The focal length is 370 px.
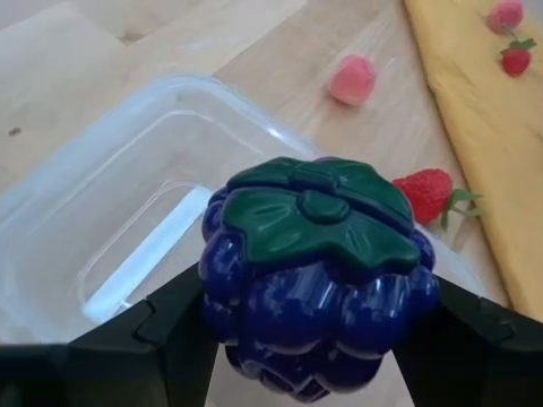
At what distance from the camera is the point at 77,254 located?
0.16 m

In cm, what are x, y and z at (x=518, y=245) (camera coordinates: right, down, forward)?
(16.3, 2.8, 24.1)

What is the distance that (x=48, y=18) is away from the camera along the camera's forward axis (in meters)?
0.21

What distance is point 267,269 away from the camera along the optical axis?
0.220 ft

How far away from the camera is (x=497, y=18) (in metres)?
0.36

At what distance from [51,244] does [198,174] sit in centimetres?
7.7

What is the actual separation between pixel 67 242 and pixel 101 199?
0.03 m

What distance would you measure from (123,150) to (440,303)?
13.4 cm

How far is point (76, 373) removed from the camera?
0.04 metres

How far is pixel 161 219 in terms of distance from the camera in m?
0.18

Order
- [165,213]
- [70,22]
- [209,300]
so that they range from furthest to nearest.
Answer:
[70,22], [165,213], [209,300]

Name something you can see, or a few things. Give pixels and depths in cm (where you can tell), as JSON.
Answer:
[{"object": "strawberry", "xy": [430, 195], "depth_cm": 21.3}, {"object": "purple blackberry", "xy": [313, 277], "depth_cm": 6.7}, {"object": "clear tupperware", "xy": [74, 215]}]

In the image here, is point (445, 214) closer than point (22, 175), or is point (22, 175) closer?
point (22, 175)

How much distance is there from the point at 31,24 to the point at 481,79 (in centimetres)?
33.6

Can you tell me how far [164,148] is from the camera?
18.8 centimetres

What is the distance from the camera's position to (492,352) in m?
0.06

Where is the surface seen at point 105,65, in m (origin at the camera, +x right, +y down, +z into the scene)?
(-0.095, -0.080, 0.209)

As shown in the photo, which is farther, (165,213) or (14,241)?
(165,213)
